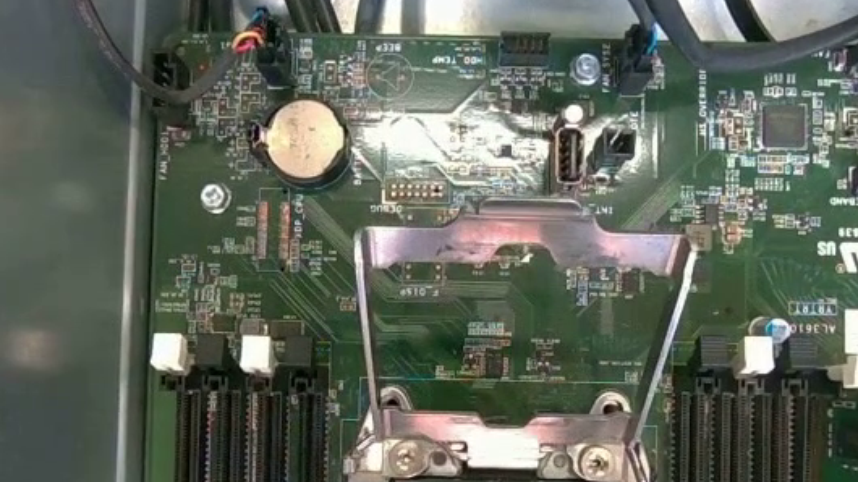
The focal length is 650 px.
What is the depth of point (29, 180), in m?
0.121
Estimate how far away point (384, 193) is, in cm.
16.5
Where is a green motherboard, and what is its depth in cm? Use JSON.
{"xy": [745, 162], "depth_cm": 16.5}
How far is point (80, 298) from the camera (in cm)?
13.9
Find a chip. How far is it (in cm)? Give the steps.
Location: (785, 122)
Edges: (761, 126), (807, 126)
Apparent size = 807 - 761 = 46 px
Physical size: about 1.2 cm
Distance = focal length * physical size / apparent size = 650 * 1.2 / 46 = 17.0 cm
